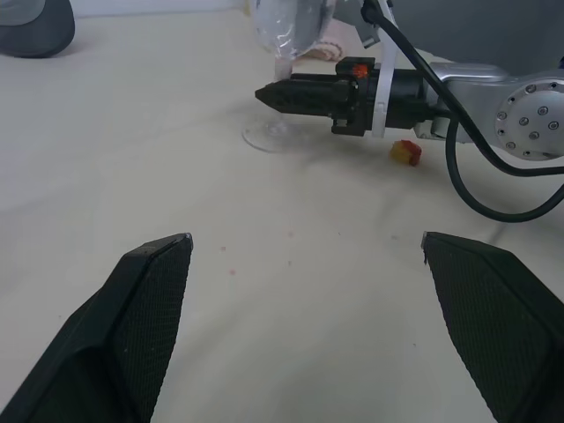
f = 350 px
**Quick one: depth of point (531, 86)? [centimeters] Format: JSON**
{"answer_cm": 23}

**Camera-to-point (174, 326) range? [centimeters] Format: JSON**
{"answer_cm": 9}

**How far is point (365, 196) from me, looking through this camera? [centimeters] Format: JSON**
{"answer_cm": 30}

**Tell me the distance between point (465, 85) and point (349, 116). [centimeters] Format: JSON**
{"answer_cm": 9}

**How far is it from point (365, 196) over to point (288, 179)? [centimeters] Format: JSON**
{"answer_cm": 7}

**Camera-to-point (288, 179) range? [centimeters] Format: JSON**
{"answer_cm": 31}

